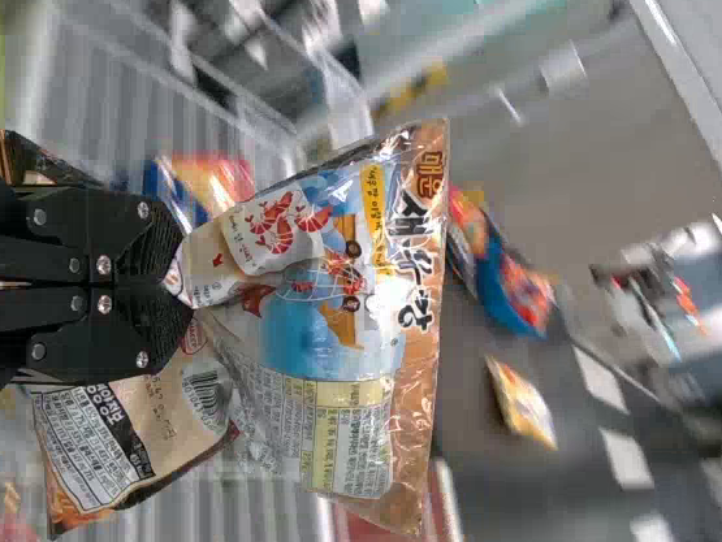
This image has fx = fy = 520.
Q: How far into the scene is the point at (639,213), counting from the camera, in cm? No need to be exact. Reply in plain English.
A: Measured from the camera, the point at (639,213) is 176 centimetres away.
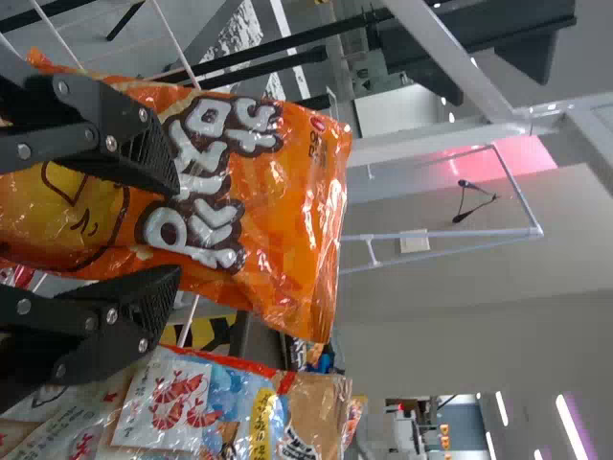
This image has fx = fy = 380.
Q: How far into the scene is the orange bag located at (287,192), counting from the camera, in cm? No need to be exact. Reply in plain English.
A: Measured from the camera, the orange bag located at (287,192) is 21 centimetres away.
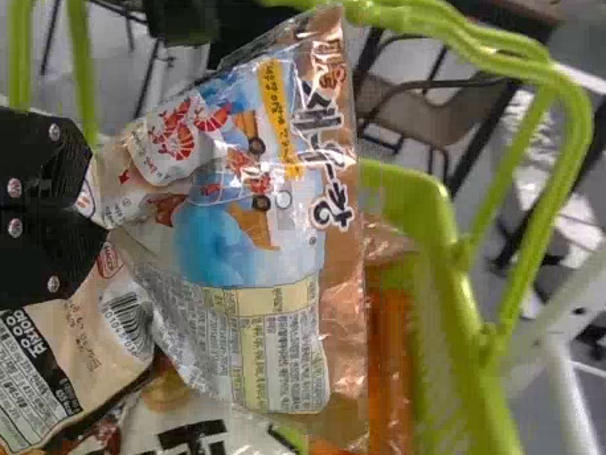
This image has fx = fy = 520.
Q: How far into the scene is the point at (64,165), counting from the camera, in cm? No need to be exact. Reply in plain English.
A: Measured from the camera, the point at (64,165) is 15 centimetres away.
